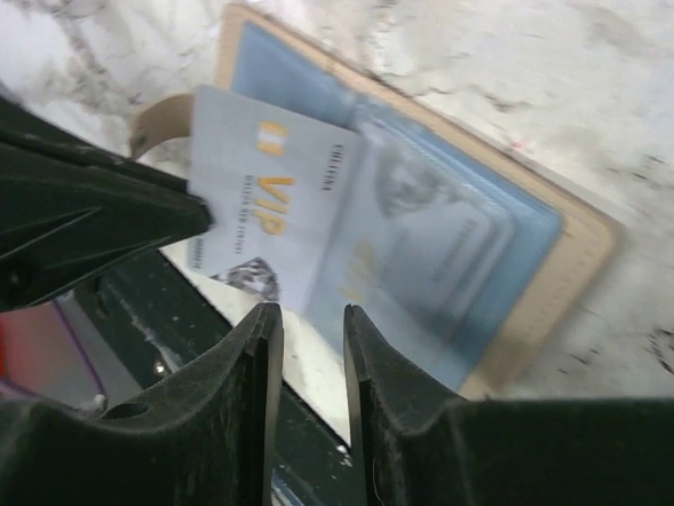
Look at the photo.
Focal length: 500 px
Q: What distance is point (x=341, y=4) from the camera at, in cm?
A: 15.9 cm.
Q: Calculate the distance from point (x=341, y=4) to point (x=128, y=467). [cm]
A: 15.2 cm.
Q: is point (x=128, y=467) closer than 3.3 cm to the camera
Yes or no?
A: No.
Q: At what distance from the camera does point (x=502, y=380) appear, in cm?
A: 15.1 cm.
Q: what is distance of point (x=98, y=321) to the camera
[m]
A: 0.384 m.
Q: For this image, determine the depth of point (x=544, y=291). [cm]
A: 13.7 cm.
